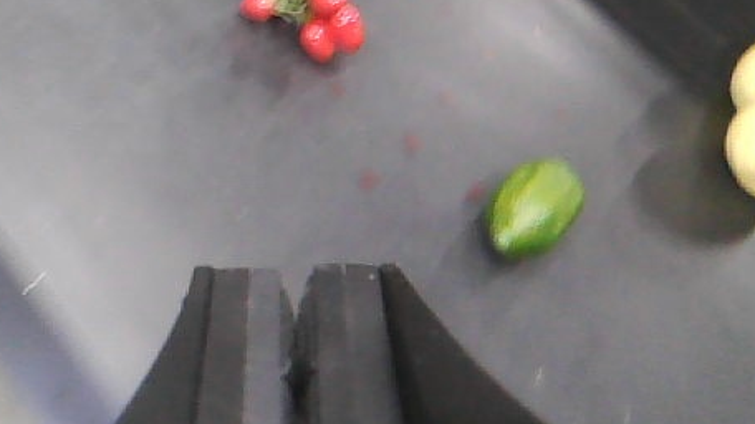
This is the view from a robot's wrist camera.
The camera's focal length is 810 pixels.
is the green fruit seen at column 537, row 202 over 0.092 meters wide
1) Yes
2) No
2)
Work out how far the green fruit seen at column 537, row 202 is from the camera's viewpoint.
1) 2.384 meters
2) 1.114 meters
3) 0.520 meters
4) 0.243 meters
3)
